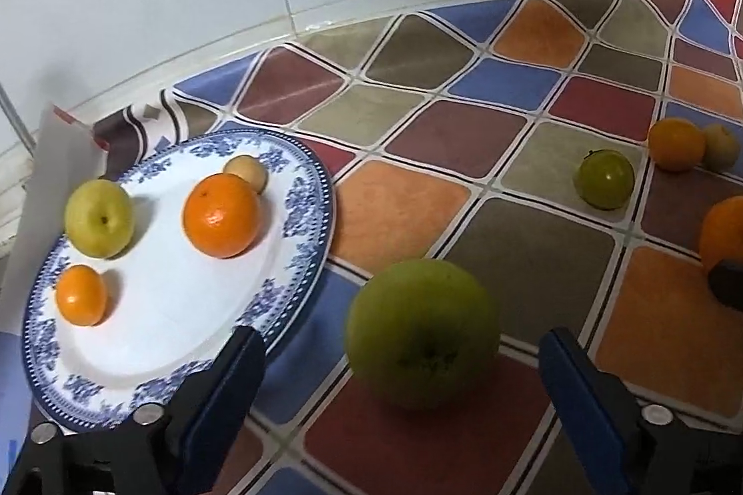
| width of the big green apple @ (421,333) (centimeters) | 4.6 |
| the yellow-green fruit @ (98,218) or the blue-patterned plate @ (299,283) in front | blue-patterned plate |
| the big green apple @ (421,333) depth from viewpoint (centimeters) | 11.0 |
